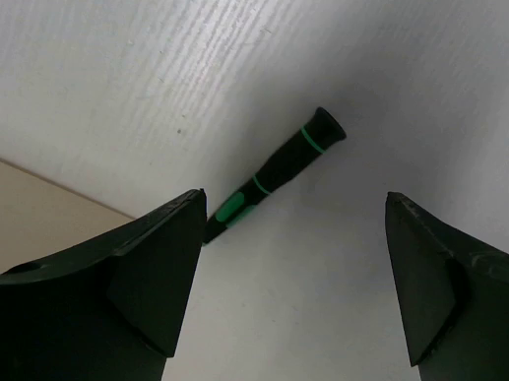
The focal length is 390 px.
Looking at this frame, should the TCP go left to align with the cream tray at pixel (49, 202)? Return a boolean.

true

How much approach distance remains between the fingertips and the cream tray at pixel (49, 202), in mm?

27 mm along the approach axis.

